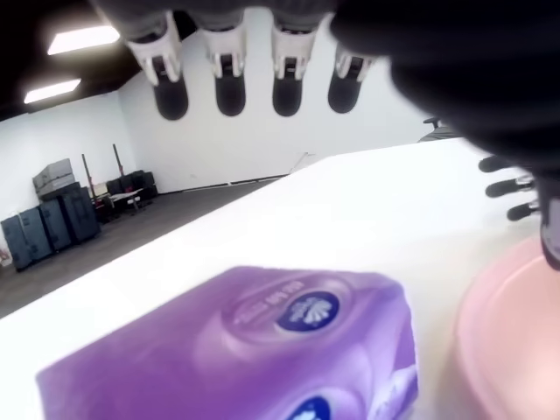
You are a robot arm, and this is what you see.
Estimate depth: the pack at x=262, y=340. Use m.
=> The pack at x=262, y=340 sits about 0.095 metres away.
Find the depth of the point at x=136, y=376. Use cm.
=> Roughly 9.2 centimetres.
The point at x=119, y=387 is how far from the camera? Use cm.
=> I'd estimate 8.8 centimetres.
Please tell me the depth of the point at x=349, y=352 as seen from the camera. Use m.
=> The point at x=349, y=352 sits about 0.089 metres away.
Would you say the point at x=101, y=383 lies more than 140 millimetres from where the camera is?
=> No.
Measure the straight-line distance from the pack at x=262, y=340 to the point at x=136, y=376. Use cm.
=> Close to 4.0 centimetres.
